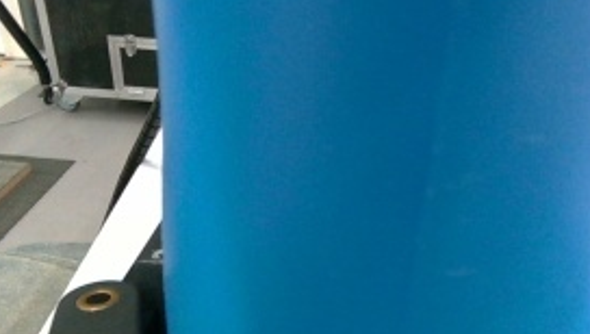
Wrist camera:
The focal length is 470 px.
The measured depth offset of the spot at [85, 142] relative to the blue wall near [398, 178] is 64.7 inches.
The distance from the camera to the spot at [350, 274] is 1.9 inches.
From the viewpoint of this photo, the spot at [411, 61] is 1.7 inches away.
